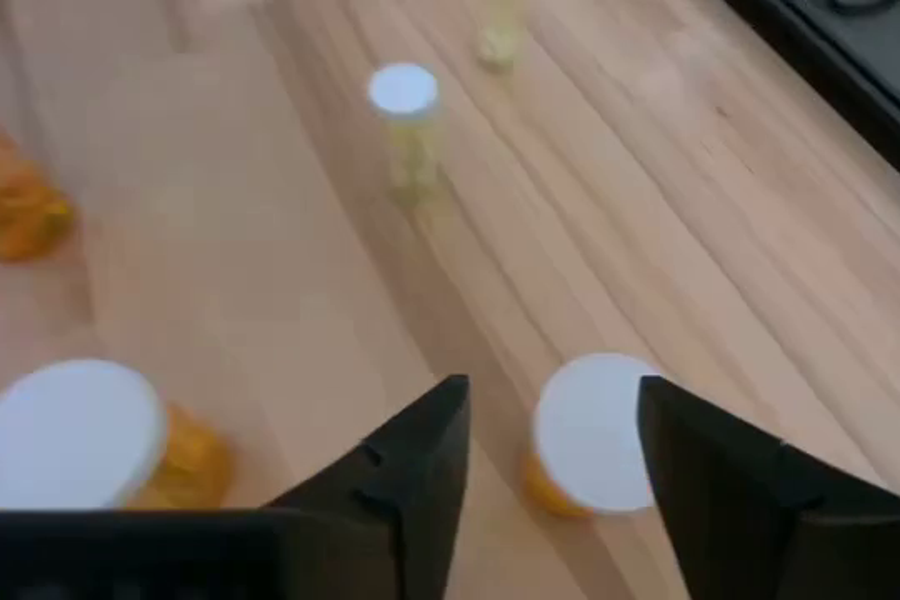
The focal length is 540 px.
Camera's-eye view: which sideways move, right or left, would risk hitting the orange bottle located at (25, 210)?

Left.

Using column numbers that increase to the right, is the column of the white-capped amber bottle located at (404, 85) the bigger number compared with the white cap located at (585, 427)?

No.

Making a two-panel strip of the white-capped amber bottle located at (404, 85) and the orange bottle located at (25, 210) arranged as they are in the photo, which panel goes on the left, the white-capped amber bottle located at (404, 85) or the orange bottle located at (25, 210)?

The orange bottle.

